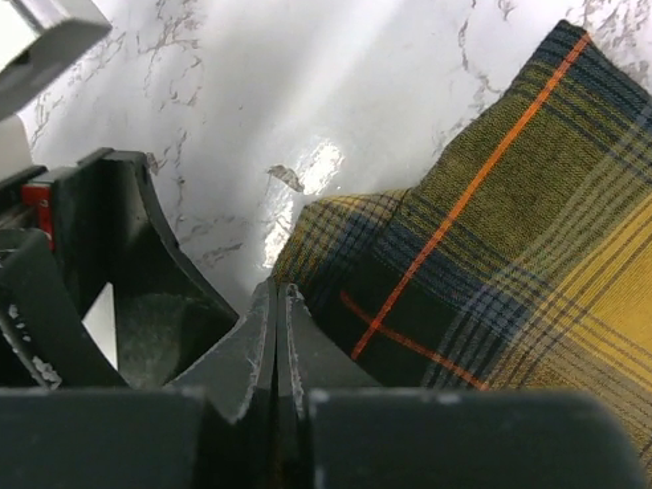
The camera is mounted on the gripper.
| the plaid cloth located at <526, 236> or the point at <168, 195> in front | The plaid cloth located at <526, 236>. |
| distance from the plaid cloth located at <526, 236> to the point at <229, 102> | 4.9 inches. |
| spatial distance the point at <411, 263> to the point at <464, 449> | 6.2 inches. |
